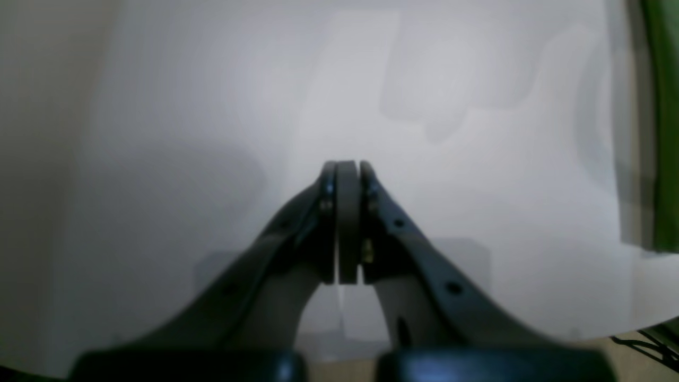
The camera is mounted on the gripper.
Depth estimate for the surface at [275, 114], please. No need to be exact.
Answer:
About 16 centimetres
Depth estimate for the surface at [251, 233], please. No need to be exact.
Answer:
About 17 centimetres
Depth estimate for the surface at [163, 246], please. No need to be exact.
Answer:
About 17 centimetres
